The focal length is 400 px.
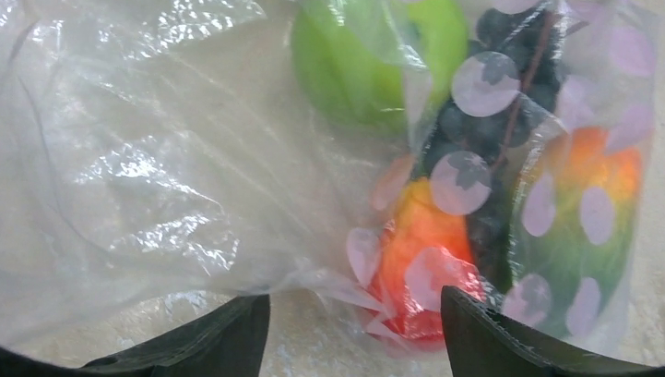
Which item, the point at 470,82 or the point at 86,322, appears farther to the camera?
the point at 86,322

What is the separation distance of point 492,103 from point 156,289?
180 millimetres

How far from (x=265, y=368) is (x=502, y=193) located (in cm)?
14.8

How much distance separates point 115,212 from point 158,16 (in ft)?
0.34

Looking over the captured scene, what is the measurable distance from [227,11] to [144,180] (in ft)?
0.32

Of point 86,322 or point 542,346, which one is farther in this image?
point 86,322

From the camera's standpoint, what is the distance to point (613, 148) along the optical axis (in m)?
0.17

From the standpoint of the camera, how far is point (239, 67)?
0.22m

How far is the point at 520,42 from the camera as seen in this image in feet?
0.52

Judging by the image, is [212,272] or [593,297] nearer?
[593,297]

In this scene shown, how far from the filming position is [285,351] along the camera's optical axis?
0.21m

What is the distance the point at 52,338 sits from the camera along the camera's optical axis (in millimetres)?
197

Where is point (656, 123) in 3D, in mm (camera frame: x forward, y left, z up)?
(253, -219, 44)

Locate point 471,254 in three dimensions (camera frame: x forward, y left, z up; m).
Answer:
(0.151, -0.054, -0.026)

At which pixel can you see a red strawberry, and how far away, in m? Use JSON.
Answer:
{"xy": [419, 263], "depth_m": 0.157}

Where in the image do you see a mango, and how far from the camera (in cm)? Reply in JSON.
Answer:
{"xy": [589, 217], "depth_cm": 16.2}

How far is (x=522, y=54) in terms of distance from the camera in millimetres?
157

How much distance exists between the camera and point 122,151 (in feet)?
0.68

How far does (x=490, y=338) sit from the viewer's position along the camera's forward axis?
8.9 centimetres
